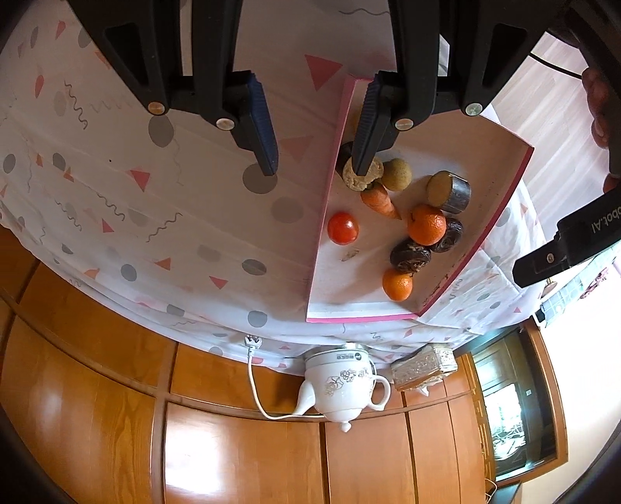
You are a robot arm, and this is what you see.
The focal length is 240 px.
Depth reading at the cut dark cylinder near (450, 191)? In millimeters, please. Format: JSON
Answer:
{"value_mm": 175}
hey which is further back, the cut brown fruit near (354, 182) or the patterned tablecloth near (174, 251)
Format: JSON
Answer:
{"value": "patterned tablecloth"}
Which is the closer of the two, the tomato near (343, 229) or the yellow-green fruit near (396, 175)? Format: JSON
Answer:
{"value": "yellow-green fruit"}
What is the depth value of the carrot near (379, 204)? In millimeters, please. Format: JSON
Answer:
{"value_mm": 198}
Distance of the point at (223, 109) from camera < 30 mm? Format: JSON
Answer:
{"value": false}
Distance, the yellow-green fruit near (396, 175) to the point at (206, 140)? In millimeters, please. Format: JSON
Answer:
{"value_mm": 157}
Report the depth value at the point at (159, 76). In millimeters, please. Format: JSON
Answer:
{"value_mm": 49}
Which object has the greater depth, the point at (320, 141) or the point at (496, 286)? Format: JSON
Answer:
{"value": "point at (496, 286)"}
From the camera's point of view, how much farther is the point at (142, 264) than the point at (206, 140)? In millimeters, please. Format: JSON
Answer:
{"value_mm": 106}
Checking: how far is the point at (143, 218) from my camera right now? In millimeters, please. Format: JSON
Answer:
{"value_mm": 227}
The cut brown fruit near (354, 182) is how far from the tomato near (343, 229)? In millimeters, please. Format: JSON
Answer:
{"value_mm": 52}
